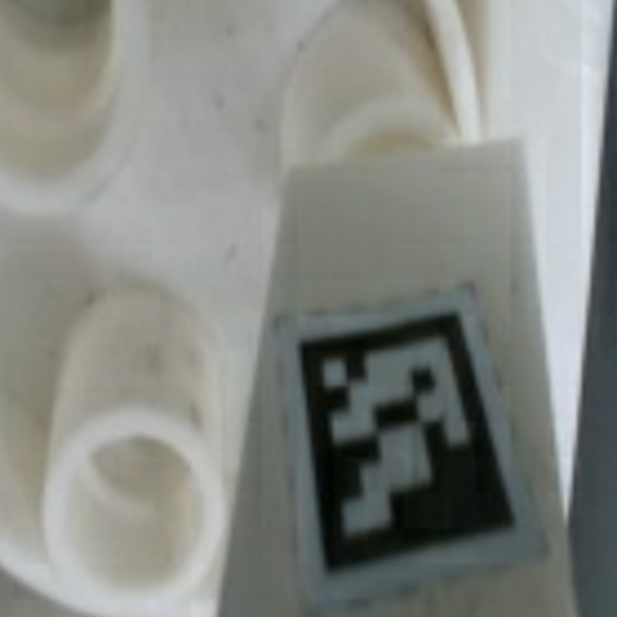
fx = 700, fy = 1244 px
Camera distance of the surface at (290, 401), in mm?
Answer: 81
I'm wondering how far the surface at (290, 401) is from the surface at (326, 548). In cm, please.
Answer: 1.3
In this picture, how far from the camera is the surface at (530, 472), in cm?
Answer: 7.4
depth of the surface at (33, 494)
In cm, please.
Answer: 14.3
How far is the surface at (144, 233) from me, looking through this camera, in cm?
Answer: 13.9
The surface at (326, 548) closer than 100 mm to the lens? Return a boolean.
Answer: true
